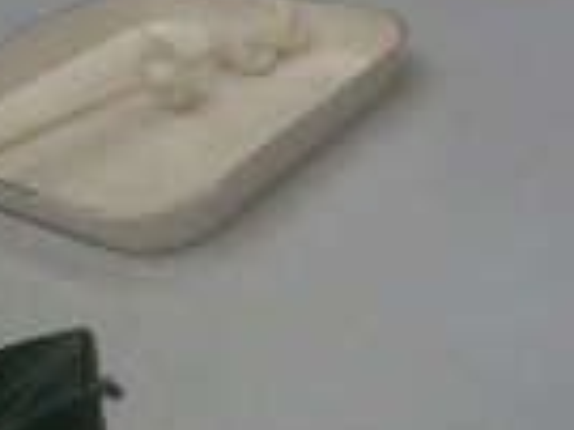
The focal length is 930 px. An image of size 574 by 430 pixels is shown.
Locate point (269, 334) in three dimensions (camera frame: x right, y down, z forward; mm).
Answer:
(-4, 32, 249)

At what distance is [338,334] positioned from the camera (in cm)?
24.4

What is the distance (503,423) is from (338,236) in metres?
0.09

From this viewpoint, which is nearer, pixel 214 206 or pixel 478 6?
pixel 214 206

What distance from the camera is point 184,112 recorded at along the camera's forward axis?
0.36 metres

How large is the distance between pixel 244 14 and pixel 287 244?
156 mm

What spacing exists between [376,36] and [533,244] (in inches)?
5.26

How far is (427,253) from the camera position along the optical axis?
0.27 metres

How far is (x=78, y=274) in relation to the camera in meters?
0.29

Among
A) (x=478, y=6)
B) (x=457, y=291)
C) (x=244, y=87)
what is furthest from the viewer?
(x=478, y=6)

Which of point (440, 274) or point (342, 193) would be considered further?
point (342, 193)

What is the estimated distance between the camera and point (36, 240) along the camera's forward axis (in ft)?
1.00

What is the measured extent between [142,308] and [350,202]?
0.237ft

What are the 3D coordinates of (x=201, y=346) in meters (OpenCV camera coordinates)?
(-0.022, 0.035, 0.250)

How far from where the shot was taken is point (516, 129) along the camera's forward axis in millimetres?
314

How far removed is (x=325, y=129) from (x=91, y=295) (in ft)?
0.31

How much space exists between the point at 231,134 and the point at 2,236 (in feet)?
0.27

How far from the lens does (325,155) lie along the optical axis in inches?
12.56

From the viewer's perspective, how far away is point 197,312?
10.32 inches

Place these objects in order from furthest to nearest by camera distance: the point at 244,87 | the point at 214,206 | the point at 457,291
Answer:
1. the point at 244,87
2. the point at 214,206
3. the point at 457,291

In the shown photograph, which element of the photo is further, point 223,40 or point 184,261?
point 223,40

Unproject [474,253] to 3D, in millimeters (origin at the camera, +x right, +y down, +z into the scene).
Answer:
(54, 11, 262)

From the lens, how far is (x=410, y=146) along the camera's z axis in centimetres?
31.6
